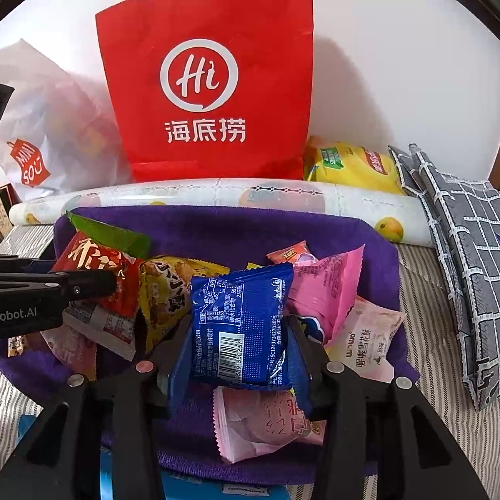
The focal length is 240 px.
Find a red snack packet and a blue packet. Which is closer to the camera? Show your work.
Red snack packet: at (82, 254), depth ≈ 13.8 cm
Blue packet: at (240, 348), depth ≈ 10.1 cm
Comparison: 10.1 < 13.8
Closer to the camera: blue packet
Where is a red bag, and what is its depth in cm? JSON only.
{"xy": [210, 82], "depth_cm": 18.1}
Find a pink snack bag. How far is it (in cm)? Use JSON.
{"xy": [323, 289], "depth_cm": 11.9}
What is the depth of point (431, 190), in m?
0.181
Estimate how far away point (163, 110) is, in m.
0.211
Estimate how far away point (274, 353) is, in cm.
9.8
